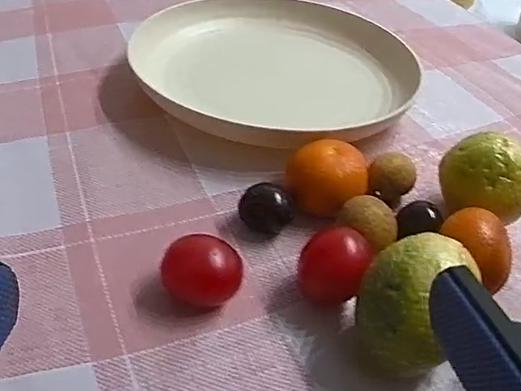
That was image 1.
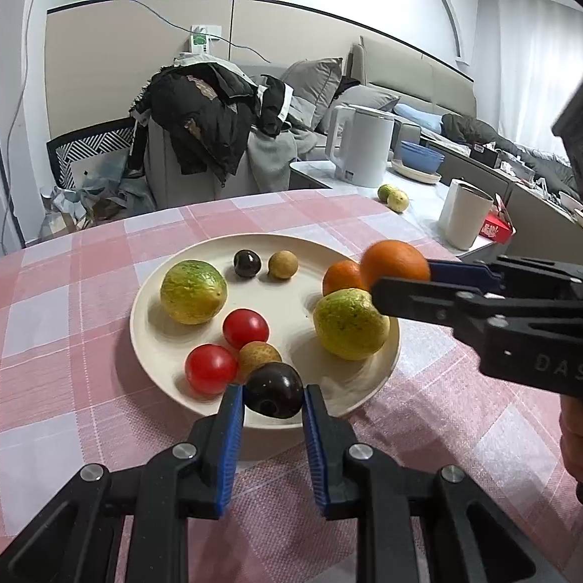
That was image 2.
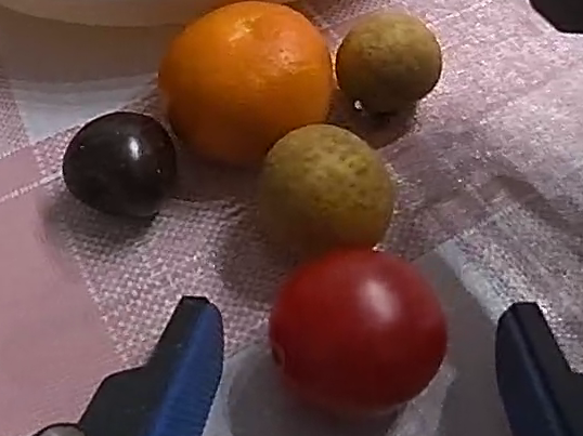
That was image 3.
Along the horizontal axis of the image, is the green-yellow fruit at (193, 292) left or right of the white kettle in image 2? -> left
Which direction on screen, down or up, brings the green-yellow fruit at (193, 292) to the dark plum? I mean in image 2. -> down
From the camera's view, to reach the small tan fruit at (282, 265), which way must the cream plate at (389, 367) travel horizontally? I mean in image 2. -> left
